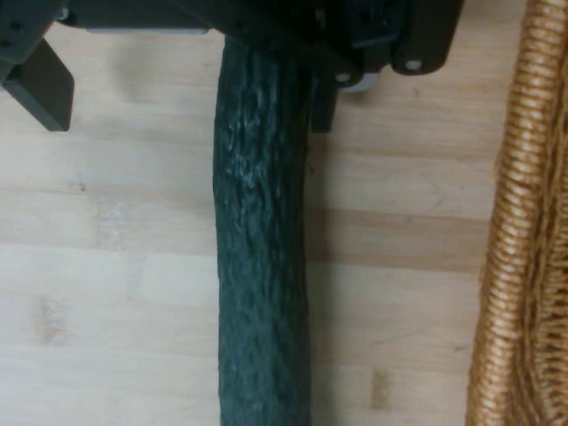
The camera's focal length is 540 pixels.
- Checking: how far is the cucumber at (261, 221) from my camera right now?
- 16.8 centimetres
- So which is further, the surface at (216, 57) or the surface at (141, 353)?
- The surface at (141, 353)
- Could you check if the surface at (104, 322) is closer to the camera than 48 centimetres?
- Yes
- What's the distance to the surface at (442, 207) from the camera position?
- 22.4 centimetres
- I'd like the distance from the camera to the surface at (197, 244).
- 23.4 centimetres
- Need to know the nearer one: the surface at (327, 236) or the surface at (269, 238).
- The surface at (269, 238)
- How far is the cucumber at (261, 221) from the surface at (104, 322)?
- 11.7 centimetres
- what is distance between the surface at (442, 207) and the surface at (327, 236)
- 4.9 centimetres
